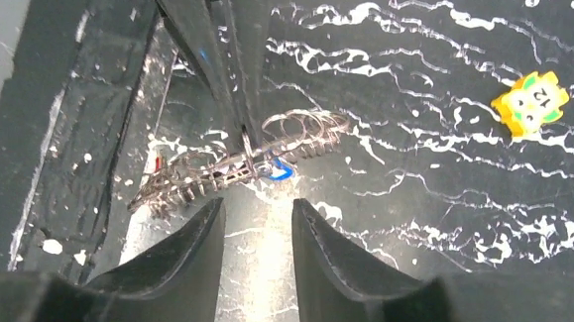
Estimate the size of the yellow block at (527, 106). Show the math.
Real size ≈ 7.0 cm
Endpoints: (502, 123), (559, 85)
Apparent size = √((559 - 502)² + (123 - 85)²) = 69 px
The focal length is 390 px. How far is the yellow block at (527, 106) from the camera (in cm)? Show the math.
Depth = focal length · real size / apparent size = 390 · 7.0 / 69 = 39.6 cm
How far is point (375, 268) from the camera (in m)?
0.082
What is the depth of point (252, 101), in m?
0.163
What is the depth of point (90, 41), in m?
0.386
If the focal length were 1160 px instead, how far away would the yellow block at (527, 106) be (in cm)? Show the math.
Depth = focal length · real size / apparent size = 1160 · 7.0 / 69 = 117.7 cm
